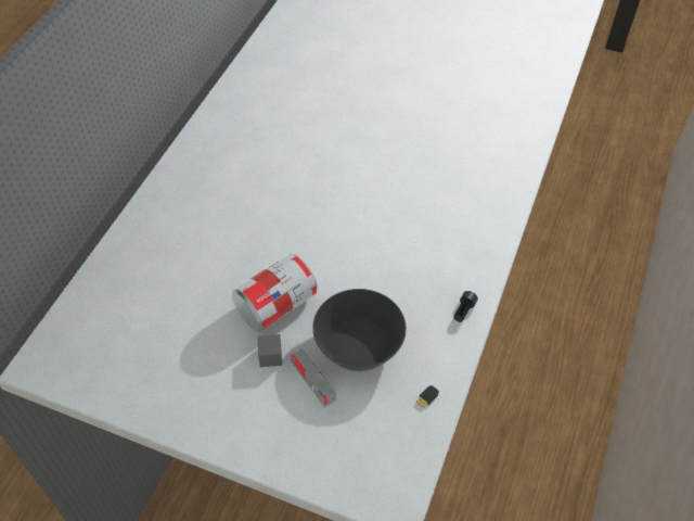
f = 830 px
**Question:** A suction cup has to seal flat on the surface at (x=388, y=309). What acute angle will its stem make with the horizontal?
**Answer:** 23°

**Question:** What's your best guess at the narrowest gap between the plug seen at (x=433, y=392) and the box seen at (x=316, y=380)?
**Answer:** 112 mm

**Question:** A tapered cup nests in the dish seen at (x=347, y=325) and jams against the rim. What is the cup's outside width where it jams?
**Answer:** 129 mm

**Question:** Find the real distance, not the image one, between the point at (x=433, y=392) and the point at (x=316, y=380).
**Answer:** 166 mm

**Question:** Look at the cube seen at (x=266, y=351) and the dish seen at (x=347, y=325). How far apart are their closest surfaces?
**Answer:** 50 mm

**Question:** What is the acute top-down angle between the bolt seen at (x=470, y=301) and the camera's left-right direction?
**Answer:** 61°

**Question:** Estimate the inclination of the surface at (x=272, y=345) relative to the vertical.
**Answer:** 90°

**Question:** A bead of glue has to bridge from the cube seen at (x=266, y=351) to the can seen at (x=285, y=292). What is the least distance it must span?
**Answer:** 13 mm

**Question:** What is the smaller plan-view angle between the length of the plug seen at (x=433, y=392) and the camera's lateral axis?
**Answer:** 47°

